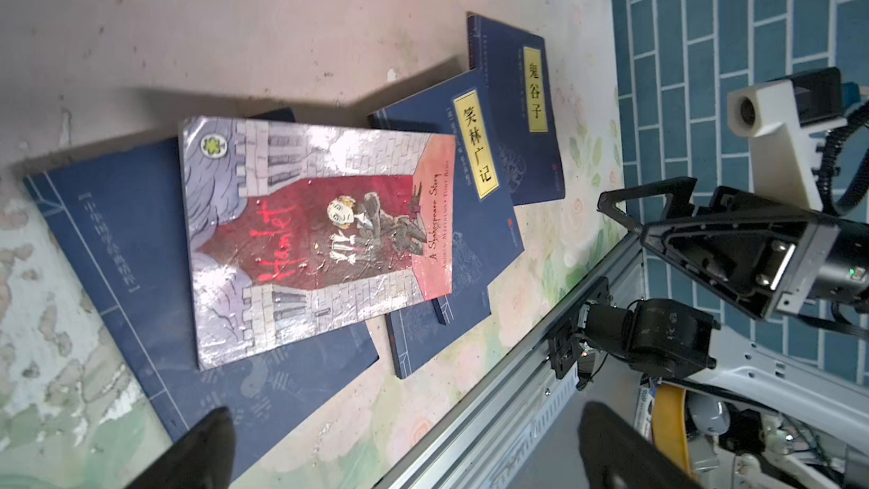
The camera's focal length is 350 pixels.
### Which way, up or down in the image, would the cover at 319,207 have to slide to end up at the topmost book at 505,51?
up

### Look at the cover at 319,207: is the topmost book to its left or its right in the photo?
right

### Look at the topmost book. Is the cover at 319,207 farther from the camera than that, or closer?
closer

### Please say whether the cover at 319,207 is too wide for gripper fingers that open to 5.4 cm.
yes

